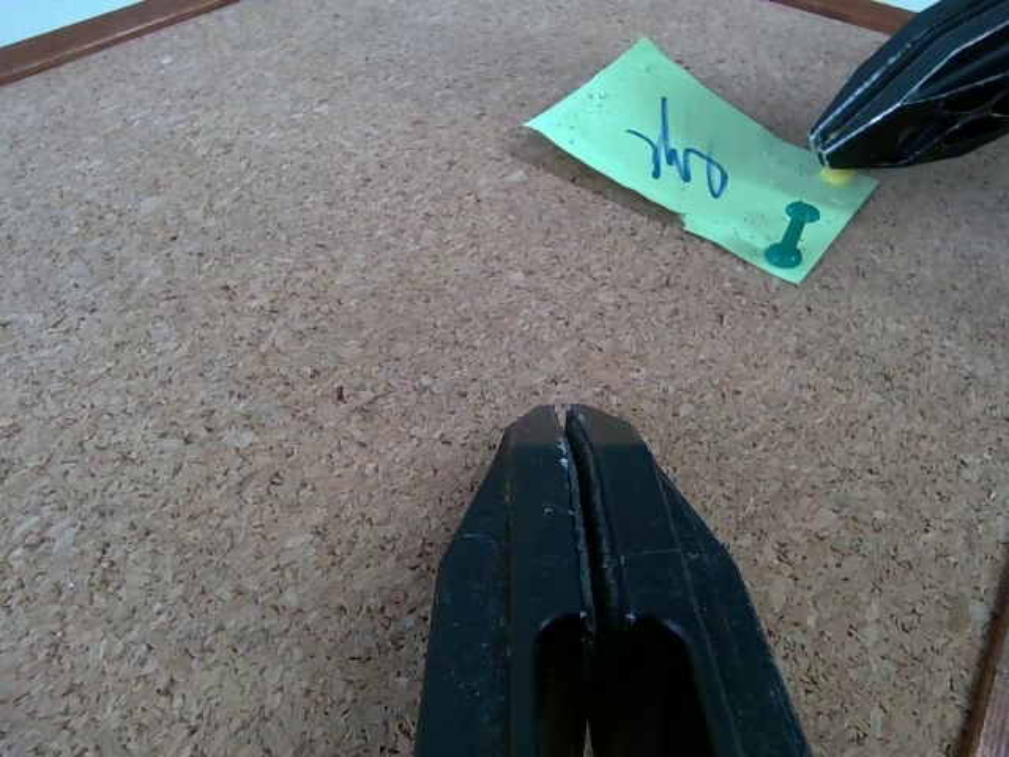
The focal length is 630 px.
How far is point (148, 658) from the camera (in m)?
0.086
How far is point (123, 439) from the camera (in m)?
0.107
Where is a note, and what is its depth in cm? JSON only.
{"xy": [647, 125], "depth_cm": 17.0}
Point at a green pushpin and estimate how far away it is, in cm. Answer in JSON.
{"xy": [782, 253], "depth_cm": 14.1}
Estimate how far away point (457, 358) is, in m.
0.120
